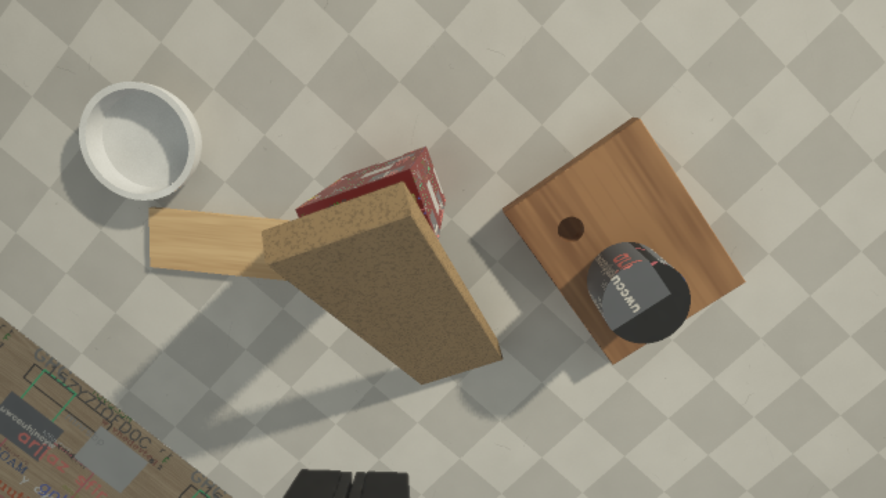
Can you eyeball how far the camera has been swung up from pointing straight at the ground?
roughly 14°

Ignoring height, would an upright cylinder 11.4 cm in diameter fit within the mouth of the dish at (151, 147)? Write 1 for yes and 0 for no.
0

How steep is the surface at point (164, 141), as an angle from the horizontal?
roughly 0°

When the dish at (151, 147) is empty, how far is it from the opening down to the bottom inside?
roughly 1.2 cm

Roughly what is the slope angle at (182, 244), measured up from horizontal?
roughly 0°

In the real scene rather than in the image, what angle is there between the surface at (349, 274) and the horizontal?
roughly 50°

